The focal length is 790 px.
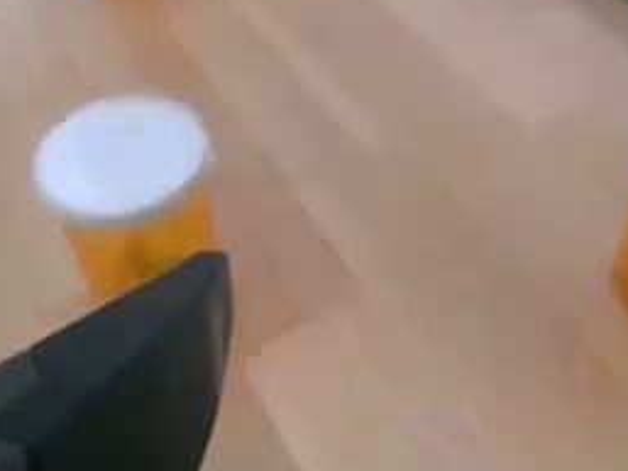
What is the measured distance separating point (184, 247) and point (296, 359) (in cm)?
5.0

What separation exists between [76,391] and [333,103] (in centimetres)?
25.4

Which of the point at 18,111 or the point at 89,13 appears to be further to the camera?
the point at 89,13

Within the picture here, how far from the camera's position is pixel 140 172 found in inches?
7.95

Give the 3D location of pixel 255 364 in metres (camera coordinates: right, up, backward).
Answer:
(-0.017, -0.038, -0.241)

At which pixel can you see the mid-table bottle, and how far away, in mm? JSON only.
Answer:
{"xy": [125, 196], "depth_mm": 200}

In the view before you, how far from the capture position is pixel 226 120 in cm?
31.0

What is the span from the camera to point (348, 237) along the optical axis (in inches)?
10.63

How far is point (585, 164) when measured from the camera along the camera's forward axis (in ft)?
0.94

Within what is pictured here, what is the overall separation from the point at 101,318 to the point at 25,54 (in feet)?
0.94

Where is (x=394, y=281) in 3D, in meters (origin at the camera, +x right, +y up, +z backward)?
(0.027, -0.015, -0.258)

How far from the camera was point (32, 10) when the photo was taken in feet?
1.19

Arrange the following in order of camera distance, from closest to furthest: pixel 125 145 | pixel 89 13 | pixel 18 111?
pixel 125 145 < pixel 18 111 < pixel 89 13

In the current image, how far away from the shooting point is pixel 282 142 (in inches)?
11.84

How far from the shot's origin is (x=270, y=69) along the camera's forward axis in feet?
1.08

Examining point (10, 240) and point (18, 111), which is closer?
point (10, 240)

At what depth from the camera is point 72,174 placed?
20.3 cm

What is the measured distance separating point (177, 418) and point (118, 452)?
1.5 centimetres
